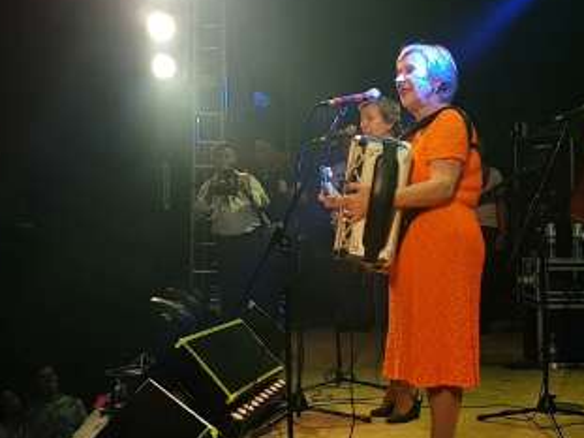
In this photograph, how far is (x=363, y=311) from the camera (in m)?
8.77

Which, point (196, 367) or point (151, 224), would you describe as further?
point (151, 224)

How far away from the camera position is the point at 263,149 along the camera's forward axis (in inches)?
354

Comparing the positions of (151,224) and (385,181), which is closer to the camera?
(385,181)

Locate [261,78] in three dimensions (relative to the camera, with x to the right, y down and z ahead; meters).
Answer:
(-0.46, -2.18, 11.35)

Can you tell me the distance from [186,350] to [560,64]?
27.3 ft

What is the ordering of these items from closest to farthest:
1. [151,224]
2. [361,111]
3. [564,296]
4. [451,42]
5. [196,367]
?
[196,367] < [361,111] < [564,296] < [151,224] < [451,42]

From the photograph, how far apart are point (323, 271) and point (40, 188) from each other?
3.39m

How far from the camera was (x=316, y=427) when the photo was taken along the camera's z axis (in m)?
4.49

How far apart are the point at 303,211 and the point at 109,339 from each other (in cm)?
238

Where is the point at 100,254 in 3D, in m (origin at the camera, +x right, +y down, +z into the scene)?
(-2.06, 0.38, 8.30)

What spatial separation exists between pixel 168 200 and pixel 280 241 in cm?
436

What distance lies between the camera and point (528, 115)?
10.5m

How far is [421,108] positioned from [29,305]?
269 inches

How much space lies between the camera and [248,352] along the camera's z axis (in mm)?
3915

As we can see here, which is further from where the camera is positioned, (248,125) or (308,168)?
(248,125)

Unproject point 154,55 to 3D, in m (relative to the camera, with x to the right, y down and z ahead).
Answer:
(-1.35, -1.63, 7.42)

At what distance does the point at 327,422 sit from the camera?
4.62 meters

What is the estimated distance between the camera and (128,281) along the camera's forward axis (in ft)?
26.2

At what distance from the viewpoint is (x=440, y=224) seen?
8.92 feet

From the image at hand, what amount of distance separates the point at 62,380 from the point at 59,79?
3.35 m

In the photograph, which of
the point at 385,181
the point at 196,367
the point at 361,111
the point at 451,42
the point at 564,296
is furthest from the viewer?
the point at 451,42

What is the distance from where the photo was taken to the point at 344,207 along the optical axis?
2.88 meters
